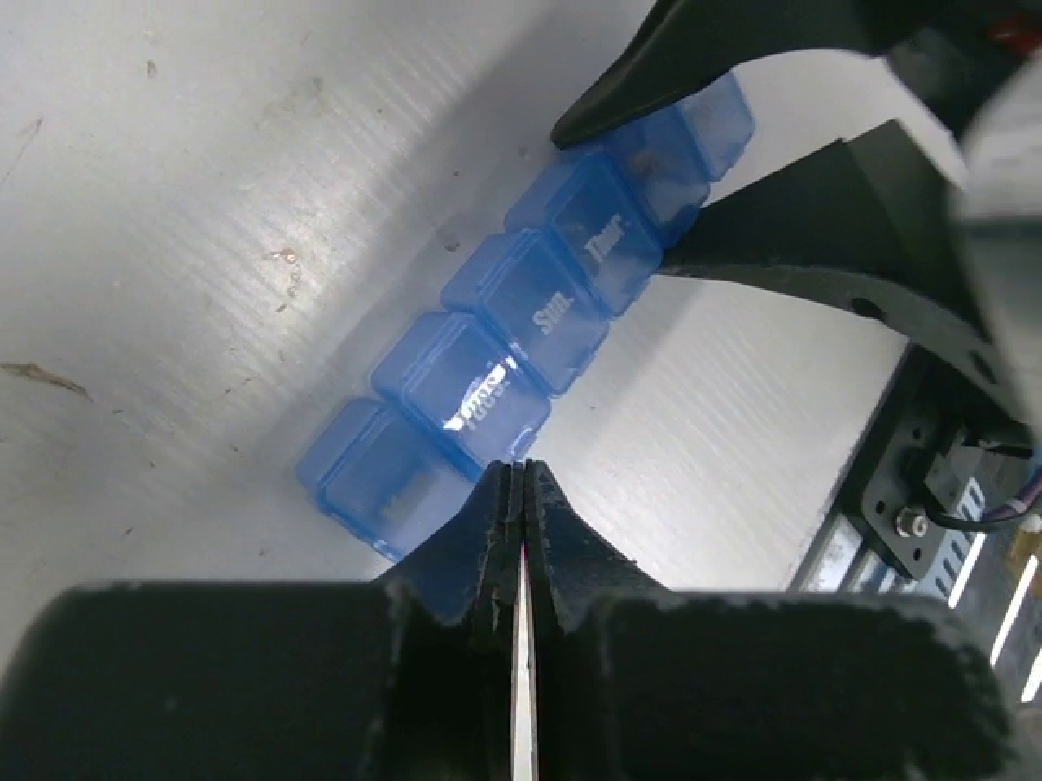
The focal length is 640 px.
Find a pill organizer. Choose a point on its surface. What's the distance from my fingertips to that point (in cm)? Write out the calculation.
Where the fingertips would meet: at (522, 474), depth ≈ 14.9 cm
Pill organizer: at (468, 383), depth ≈ 15.3 cm
Forward = object depth - fingertip depth = 15.3 - 14.9 = 0.4 cm
Right of the fingertips ≈ -1.3 cm
Down from the fingertips ≈ -2.1 cm
Total distance = √(forward² + right² + down²) = √(0.4² + (-1.3)² + (-2.1)²) = 2.5 cm
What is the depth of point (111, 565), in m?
0.14
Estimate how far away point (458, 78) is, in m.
0.17
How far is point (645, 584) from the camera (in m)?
0.08
